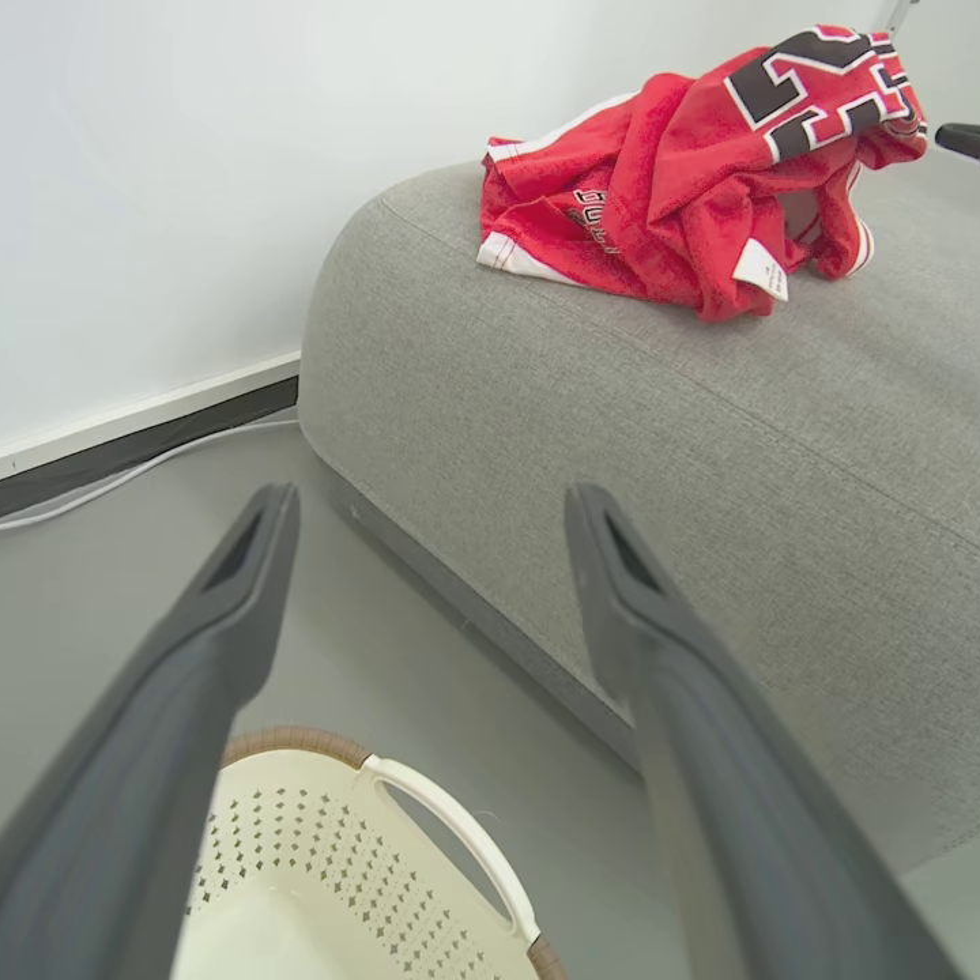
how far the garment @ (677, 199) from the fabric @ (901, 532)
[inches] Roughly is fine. roughly 7in
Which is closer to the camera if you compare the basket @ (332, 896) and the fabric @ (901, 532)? It's the fabric.
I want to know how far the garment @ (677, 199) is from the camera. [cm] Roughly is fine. I'd estimate 32cm.
